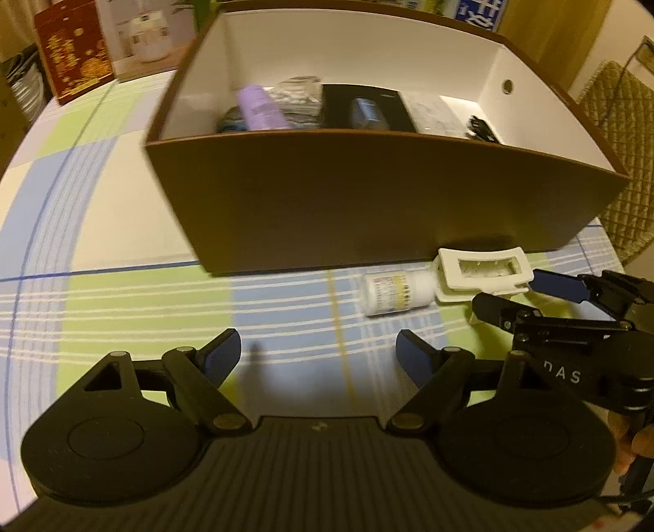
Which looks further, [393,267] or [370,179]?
[393,267]

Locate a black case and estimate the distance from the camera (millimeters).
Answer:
(366, 109), 238 millimeters

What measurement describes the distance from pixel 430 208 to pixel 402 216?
0.017 meters

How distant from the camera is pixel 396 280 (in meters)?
0.189

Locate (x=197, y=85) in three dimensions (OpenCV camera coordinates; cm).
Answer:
(-8.4, -12.1, 17.4)

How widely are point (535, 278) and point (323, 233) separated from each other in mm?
172

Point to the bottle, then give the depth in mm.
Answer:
[393,295], 187 mm

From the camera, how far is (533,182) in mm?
145

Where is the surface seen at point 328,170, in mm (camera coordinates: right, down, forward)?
(4, -39, 128)

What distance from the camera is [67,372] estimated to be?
0.157 metres

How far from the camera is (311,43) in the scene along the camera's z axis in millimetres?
273

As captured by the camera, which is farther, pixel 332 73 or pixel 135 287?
pixel 332 73

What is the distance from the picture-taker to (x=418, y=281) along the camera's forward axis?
0.192 metres

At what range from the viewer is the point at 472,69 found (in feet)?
0.995

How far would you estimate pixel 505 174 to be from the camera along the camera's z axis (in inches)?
5.44

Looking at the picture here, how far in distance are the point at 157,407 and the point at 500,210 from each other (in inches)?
8.01

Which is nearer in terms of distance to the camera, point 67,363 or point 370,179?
point 370,179

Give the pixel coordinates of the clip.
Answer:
[482, 272]

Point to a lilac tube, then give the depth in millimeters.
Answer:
(262,109), 230 millimeters

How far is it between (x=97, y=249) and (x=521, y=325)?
30.6 centimetres

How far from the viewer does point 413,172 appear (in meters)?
0.134
